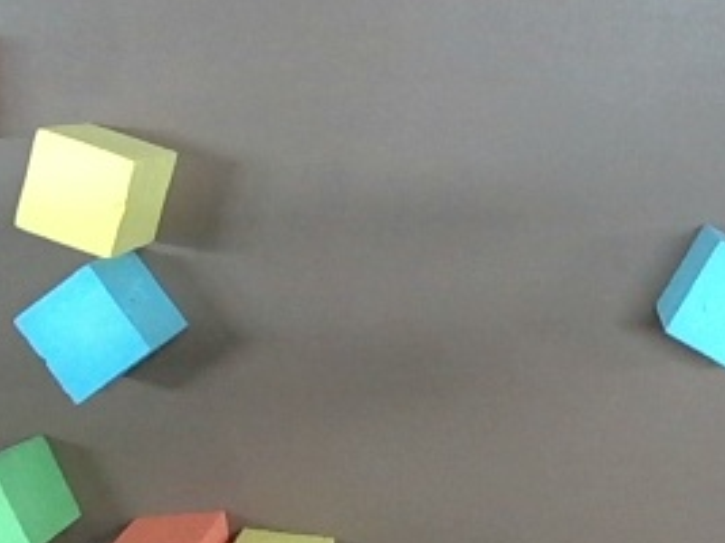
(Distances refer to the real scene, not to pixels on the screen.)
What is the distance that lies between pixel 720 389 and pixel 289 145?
29.8cm

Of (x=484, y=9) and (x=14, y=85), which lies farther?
(x=14, y=85)

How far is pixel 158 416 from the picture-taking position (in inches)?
27.34

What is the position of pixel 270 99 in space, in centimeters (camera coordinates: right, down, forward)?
(-5.4, -10.4, 63.8)

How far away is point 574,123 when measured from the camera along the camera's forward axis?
0.601 meters

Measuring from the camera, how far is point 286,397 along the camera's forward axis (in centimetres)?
67.3

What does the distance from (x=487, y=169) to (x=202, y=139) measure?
174 mm

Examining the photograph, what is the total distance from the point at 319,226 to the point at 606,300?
17.9 cm

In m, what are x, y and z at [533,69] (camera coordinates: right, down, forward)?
(0.100, -0.118, 0.600)

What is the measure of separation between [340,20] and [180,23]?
0.319ft

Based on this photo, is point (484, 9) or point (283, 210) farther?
point (283, 210)

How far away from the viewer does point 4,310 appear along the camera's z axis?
702 millimetres

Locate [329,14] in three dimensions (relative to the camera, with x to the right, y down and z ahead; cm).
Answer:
(-1.8, -15.1, 62.0)

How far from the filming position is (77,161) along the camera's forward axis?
60.3cm

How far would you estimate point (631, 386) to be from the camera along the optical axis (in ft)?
2.052

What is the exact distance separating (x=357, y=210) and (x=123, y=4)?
18.6 centimetres

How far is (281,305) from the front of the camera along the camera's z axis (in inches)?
26.07

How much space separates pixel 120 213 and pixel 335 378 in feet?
0.539

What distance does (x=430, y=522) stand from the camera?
0.670 m

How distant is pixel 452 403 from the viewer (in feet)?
2.136
